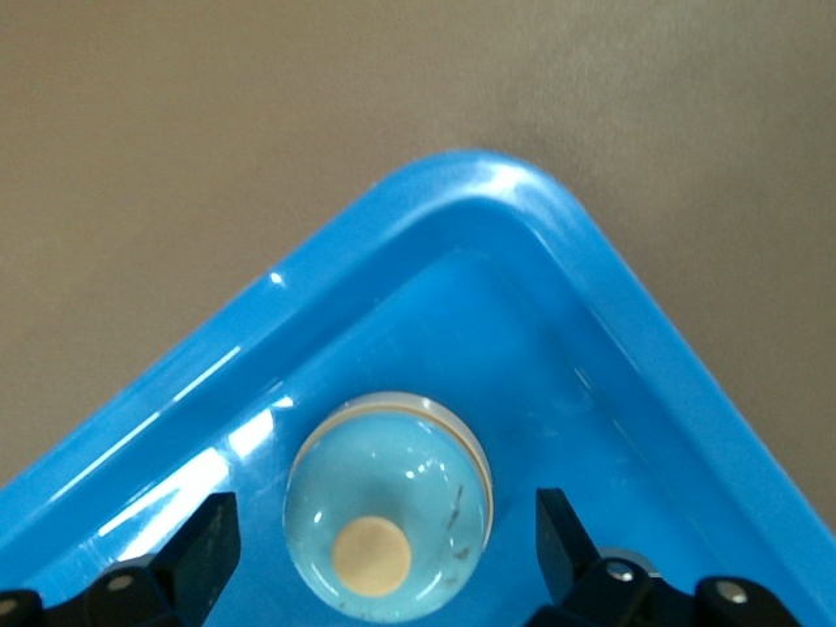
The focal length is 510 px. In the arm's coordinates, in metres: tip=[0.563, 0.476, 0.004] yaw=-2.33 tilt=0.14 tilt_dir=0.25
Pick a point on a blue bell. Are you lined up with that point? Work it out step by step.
Blue bell: pixel (388, 514)
Where the gripper would land: (387, 499)
Gap right in the picture ~ 0.006 m
Gap up in the picture ~ 0.010 m (measured in the arm's xy plane; from this camera angle, the point appears below the landing spot)
Picture right, in the arm's axes = (cos(yaw), sin(yaw)) = (cos(-2.33), sin(-2.33)) = (-0.688, -0.725)
Picture up, in the arm's axes = (-sin(yaw), cos(yaw)) = (0.725, -0.688)
Move = gap right * picture right + gap up * picture up = 0.006 * (-0.688, -0.725) + 0.010 * (0.725, -0.688) = (0.003, -0.011) m
Goal = tip + move = (0.563, 0.476) + (0.003, -0.011) = (0.566, 0.465) m
Length of the move = sqrt(0.003**2 + (-0.011)**2) = 0.011 m
Lined up (within 0.02 m)? 0.011 < 0.02, so yes
